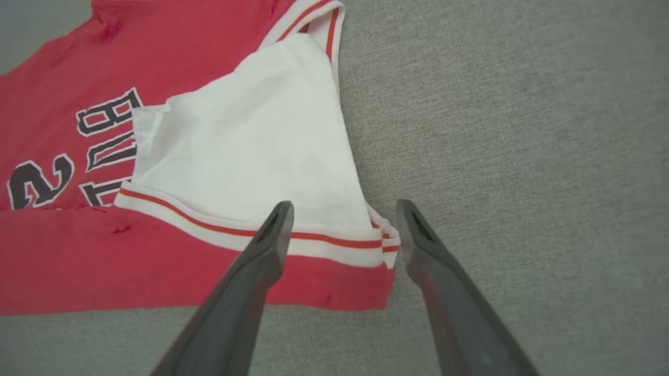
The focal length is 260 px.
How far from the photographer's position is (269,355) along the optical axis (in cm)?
14.2

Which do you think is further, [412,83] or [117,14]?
[117,14]

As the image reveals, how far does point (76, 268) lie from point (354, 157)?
0.669 feet

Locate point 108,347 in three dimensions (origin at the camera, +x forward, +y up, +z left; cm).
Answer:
(16.4, -10.7, 15.0)

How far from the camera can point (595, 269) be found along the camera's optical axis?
0.380ft

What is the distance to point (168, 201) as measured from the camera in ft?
0.497

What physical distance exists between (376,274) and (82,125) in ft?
0.779

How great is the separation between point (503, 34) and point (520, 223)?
0.102 meters

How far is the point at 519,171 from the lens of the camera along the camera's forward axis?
12.6 cm

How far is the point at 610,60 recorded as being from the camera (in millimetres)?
127

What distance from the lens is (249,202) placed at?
146 mm

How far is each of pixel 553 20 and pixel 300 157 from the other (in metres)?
0.158

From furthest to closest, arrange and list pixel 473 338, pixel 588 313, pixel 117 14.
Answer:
pixel 117 14 → pixel 588 313 → pixel 473 338

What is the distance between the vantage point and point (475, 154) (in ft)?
0.428

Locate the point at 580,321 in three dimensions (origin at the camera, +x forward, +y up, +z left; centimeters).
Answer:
(11.5, -6.3, -11.5)

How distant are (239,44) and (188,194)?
0.101 metres

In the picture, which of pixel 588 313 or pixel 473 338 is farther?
pixel 588 313

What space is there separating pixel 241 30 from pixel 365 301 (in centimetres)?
18.2

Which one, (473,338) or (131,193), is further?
(131,193)

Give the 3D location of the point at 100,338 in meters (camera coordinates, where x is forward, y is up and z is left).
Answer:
(0.166, -0.102, 0.158)

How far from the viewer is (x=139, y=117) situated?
149mm

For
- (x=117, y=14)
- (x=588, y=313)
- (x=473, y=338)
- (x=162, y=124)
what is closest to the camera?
(x=473, y=338)

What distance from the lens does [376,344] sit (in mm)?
132
